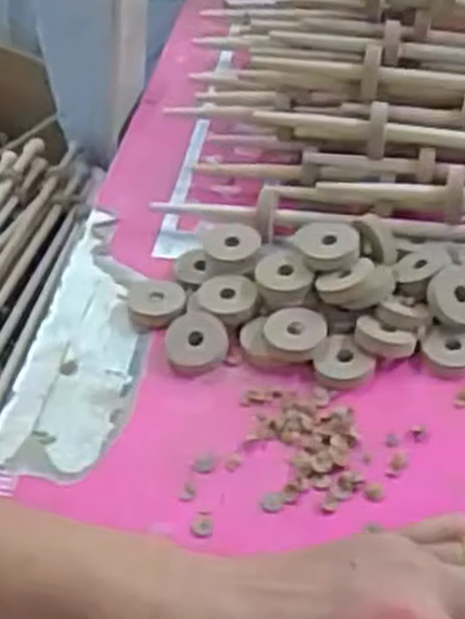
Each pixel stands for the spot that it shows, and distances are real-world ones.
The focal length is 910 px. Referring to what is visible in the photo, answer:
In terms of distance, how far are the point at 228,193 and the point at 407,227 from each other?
13.6 cm

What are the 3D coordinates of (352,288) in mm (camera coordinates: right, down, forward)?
(68, -12, 508)

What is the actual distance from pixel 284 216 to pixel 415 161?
91mm

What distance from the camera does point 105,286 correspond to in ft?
1.862

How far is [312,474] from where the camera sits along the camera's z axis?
1.479 feet

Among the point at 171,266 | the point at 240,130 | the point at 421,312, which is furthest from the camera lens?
the point at 240,130

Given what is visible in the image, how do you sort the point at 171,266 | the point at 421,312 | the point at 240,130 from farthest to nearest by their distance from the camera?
1. the point at 240,130
2. the point at 171,266
3. the point at 421,312

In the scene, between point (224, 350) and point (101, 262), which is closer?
point (224, 350)

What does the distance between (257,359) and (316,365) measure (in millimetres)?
34

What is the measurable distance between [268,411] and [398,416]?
6.9 cm

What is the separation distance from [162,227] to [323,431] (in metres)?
0.199

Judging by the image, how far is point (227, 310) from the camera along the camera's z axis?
1.723ft

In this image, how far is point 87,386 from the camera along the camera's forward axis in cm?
51.0

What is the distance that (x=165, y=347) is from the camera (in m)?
0.521

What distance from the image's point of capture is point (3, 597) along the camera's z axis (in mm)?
322

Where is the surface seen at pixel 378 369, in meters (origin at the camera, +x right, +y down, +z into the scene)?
(0.081, 0.033, 0.494)

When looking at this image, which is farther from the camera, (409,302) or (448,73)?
(448,73)

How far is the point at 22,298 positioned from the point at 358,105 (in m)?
0.562

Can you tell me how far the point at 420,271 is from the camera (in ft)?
1.713

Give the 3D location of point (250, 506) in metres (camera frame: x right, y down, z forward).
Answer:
(0.009, 0.097, 0.443)

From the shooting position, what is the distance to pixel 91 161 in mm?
1105

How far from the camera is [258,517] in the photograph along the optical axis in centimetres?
44.0
